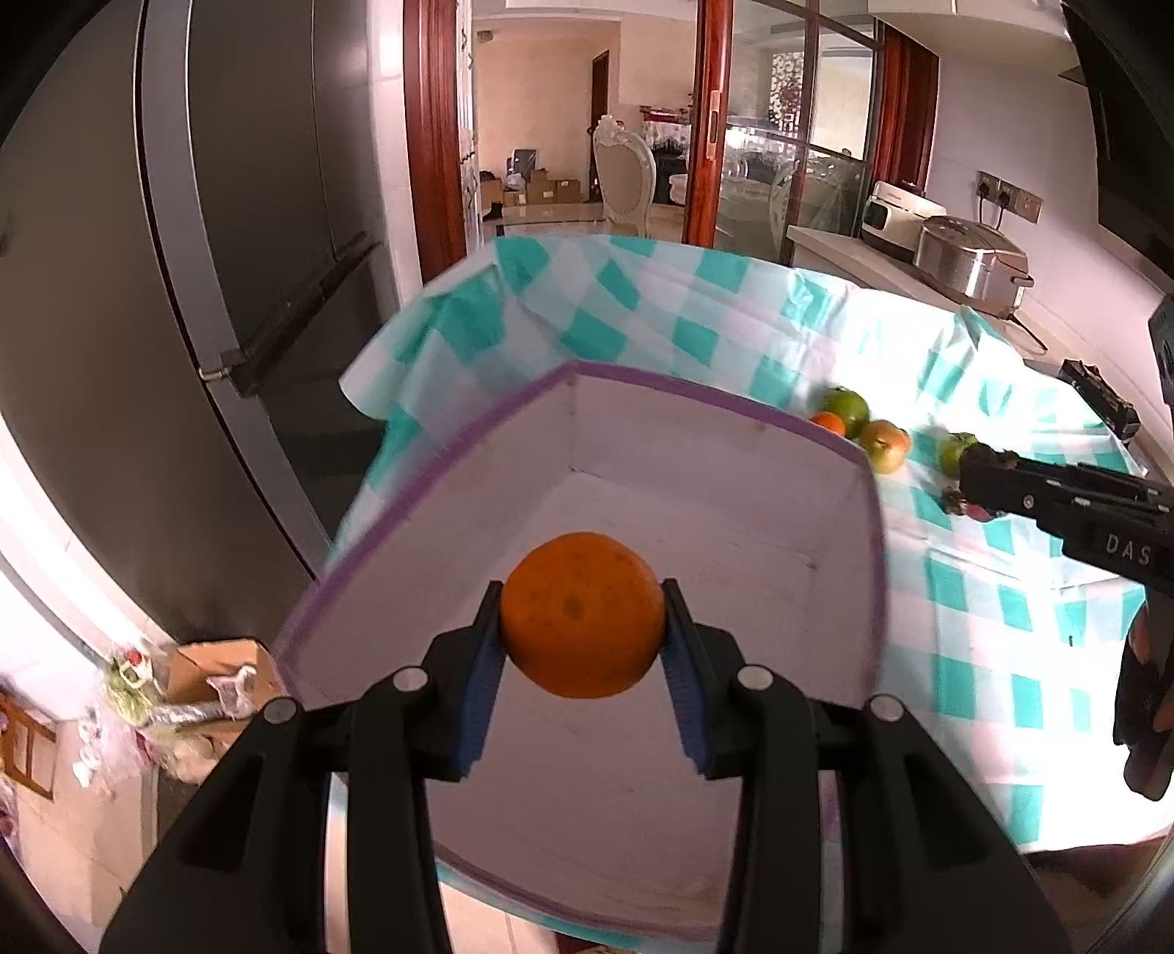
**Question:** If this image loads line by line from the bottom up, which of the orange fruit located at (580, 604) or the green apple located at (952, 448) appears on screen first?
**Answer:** the orange fruit

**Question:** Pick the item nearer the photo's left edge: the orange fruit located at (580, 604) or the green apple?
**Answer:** the orange fruit

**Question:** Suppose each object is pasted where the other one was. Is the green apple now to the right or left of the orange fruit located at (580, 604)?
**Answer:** left

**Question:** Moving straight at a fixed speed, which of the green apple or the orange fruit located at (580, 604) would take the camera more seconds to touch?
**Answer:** the green apple

